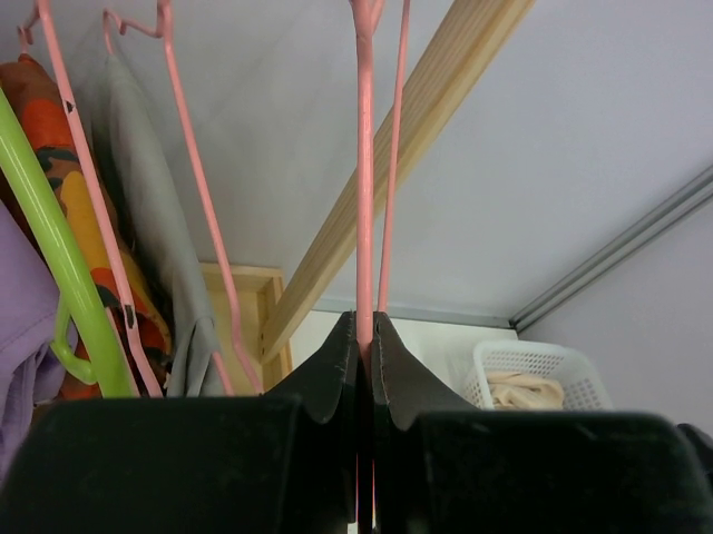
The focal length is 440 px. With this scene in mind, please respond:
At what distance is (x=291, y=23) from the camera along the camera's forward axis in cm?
38.1

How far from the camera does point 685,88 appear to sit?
502 millimetres

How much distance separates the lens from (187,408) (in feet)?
0.112

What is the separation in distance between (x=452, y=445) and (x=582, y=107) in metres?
0.571

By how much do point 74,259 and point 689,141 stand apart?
0.706 metres

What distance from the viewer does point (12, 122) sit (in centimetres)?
14.6

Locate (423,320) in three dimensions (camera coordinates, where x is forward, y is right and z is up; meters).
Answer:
(0.821, 0.116, -0.100)

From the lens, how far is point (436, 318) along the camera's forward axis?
2.749ft

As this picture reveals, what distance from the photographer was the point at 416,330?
2.587 ft

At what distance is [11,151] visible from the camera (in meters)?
0.143

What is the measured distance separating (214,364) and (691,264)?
71.8cm

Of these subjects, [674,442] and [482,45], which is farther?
[482,45]

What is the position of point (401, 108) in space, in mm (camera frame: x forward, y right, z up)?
(315, 28, 116)

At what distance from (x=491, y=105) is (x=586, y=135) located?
14.9 cm

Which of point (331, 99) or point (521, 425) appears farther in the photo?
point (331, 99)

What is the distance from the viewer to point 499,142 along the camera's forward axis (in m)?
0.530

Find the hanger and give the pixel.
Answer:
[364, 167]

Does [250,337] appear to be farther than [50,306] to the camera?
Yes
